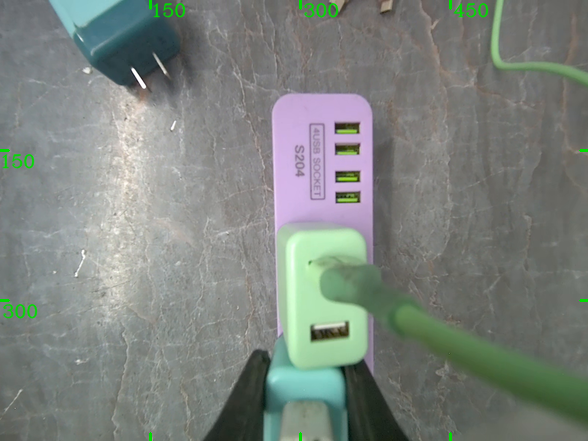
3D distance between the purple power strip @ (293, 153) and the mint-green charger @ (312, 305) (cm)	7.0
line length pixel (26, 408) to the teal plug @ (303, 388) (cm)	18.5
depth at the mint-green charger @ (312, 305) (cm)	7.4
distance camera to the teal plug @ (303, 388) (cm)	7.6
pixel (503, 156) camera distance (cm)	15.3
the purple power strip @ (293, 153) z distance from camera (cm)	11.8
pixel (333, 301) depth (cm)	7.5
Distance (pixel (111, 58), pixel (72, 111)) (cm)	4.5
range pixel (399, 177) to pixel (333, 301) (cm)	10.5
